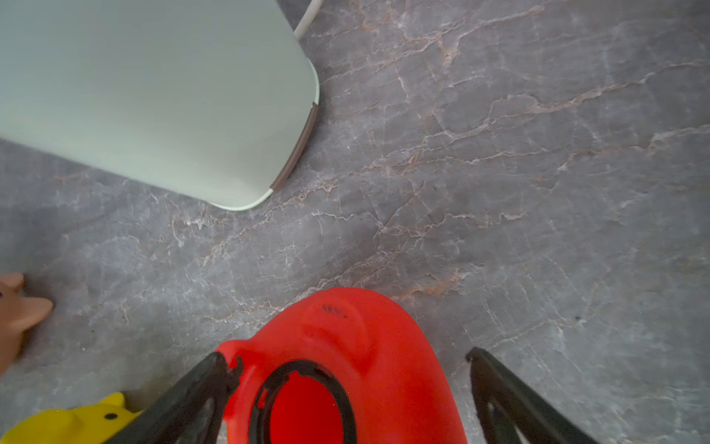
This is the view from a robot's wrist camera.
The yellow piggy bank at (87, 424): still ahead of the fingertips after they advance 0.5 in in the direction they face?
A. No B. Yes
B.

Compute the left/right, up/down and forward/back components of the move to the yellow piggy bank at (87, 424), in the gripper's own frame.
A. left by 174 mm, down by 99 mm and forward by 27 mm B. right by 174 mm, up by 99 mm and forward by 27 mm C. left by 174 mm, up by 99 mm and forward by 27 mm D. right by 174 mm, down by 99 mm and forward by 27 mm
A.

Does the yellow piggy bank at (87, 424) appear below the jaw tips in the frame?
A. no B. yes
B.

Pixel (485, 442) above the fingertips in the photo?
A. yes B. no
B.

